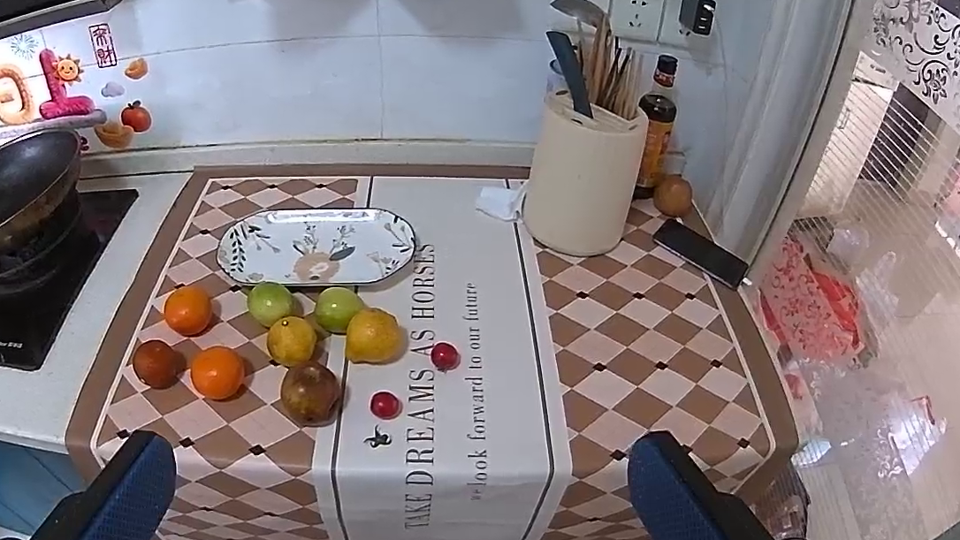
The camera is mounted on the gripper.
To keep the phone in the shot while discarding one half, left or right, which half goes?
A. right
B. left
B
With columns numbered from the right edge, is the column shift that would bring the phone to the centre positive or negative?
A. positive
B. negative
A
